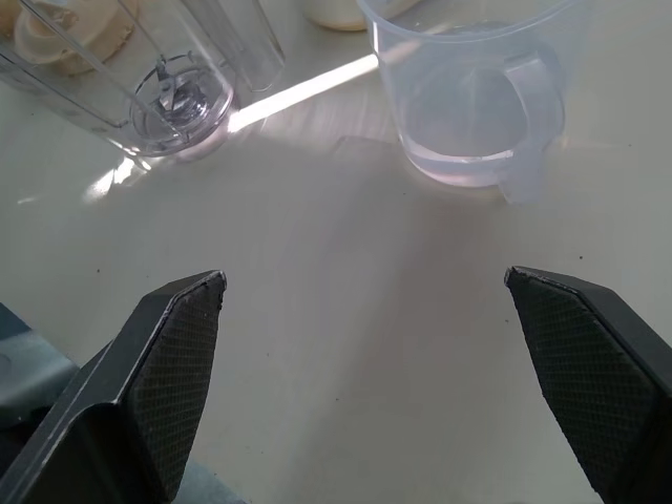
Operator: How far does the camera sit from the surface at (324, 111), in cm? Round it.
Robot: Its depth is about 28 centimetres.
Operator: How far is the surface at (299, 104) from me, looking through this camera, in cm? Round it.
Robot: 28 centimetres from the camera.
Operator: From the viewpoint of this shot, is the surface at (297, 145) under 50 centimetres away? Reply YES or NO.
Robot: YES
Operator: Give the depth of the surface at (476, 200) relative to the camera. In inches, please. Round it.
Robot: That's 8 inches.
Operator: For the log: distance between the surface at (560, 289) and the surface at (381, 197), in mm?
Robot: Around 162 millimetres.
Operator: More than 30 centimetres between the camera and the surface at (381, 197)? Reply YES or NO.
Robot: NO
